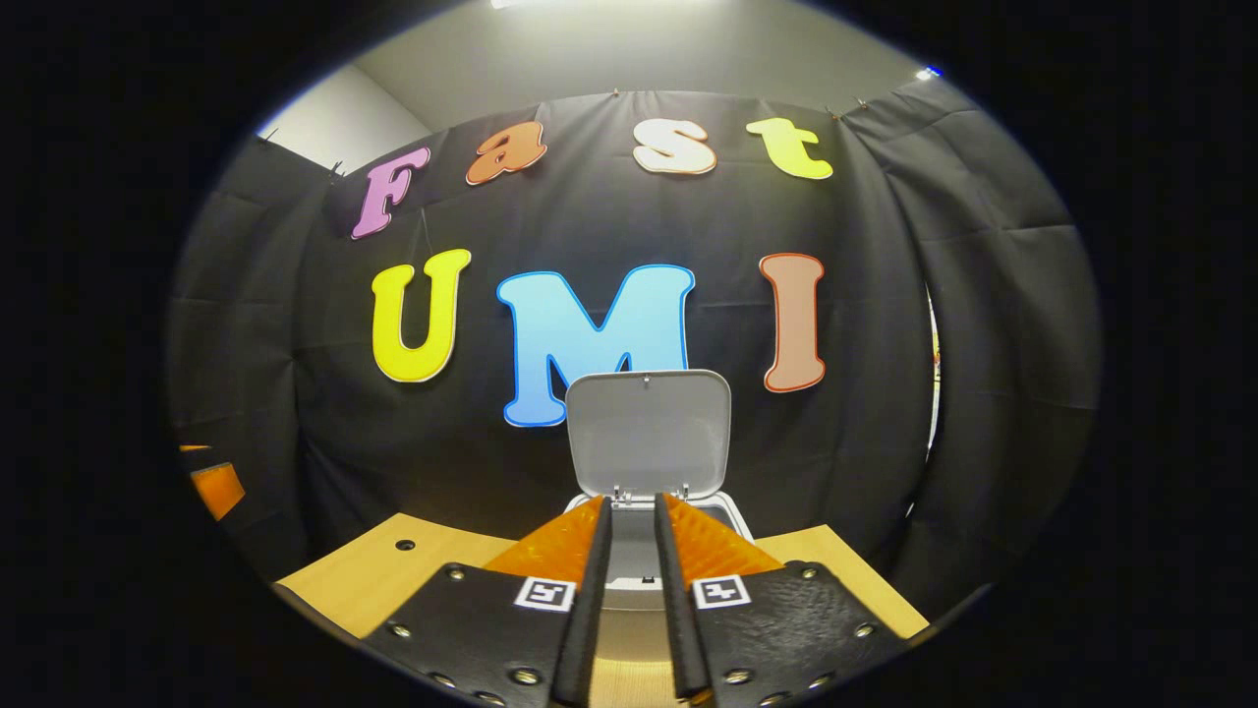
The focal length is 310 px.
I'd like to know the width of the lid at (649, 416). 18.5 centimetres wide.
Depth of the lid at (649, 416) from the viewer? 34.4 centimetres.
